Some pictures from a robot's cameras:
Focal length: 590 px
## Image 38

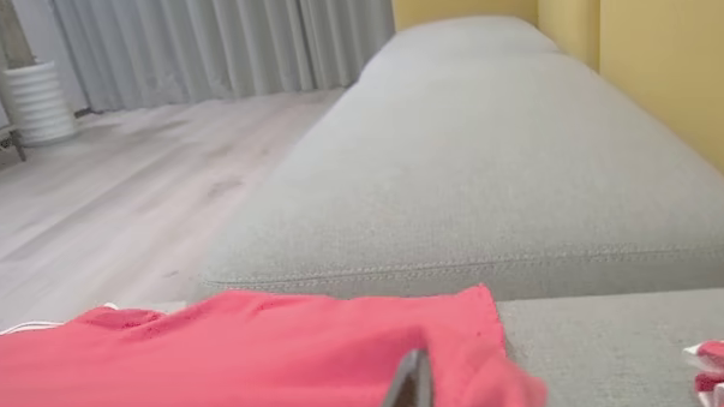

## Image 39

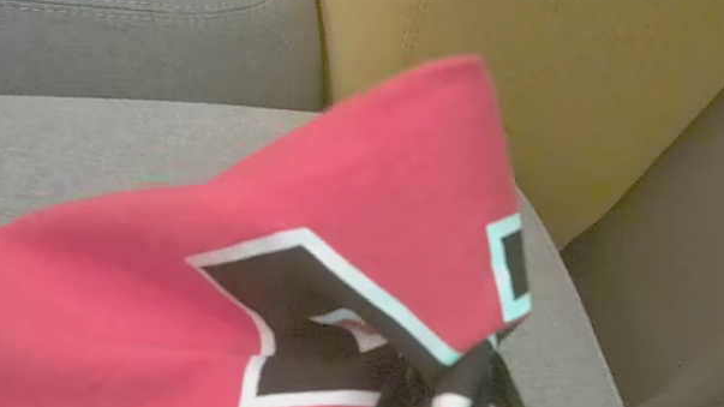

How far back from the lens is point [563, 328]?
0.31 meters
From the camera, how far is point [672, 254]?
0.55 meters
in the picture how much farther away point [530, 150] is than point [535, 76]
0.07 meters
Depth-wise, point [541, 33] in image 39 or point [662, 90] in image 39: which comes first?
point [541, 33] in image 39
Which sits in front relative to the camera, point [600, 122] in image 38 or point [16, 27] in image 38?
point [600, 122] in image 38
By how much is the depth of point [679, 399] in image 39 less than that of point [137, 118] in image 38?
3.01 meters
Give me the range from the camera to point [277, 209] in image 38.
0.63 meters
